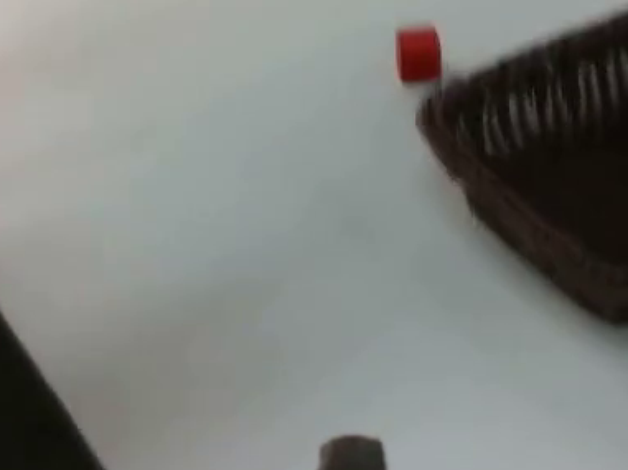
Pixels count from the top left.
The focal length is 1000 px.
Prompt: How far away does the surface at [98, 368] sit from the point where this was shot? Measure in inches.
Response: 21.2 inches.

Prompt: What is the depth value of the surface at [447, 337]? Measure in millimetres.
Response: 533 millimetres.

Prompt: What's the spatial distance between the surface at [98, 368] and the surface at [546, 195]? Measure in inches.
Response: 10.8 inches.

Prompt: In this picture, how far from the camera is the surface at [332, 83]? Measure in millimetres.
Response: 716 millimetres.

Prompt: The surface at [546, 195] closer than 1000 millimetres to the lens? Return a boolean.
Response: True

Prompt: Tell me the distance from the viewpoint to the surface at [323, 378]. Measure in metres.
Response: 0.520 metres.

